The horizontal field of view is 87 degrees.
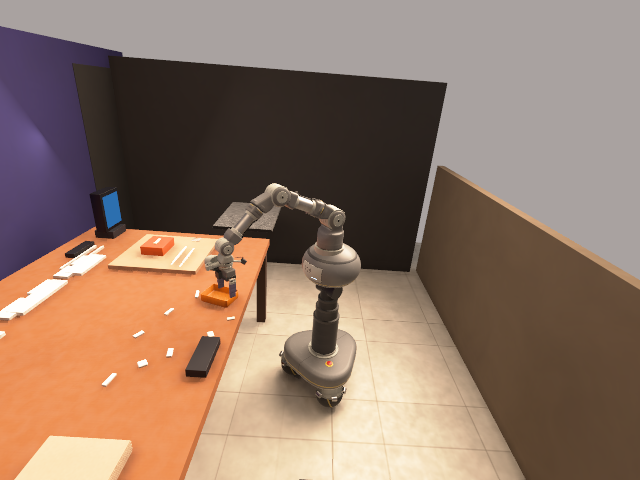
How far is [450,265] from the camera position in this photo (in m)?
2.921

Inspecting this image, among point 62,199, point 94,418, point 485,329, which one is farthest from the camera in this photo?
point 62,199

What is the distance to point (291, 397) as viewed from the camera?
2.139 m

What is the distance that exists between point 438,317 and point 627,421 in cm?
182.1

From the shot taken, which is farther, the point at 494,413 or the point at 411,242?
the point at 411,242

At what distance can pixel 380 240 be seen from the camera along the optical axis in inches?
145.20

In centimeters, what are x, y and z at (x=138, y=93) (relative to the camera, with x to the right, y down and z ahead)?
(-167.7, -135.4, 313.4)

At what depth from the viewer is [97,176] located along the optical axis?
2.981 meters

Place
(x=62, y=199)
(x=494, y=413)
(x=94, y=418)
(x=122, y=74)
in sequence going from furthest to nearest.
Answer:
(x=122, y=74)
(x=62, y=199)
(x=494, y=413)
(x=94, y=418)

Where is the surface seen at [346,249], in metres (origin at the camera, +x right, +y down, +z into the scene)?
(0.148, 0.053, 1.888)

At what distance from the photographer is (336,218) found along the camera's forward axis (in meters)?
1.763

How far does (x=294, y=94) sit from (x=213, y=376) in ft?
8.538

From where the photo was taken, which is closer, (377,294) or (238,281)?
(238,281)

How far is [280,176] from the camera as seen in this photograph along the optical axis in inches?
134.80

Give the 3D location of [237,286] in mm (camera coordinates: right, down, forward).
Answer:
(-474, 267, 1948)

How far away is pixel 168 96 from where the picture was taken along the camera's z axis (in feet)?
10.306

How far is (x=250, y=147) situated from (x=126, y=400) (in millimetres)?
2576

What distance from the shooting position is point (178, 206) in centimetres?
355.9

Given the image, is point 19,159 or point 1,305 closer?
point 1,305

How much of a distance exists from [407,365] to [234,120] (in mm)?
2618

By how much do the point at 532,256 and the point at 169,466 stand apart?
1.897 meters

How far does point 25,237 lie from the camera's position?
228.6 cm

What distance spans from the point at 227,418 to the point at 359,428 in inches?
30.30
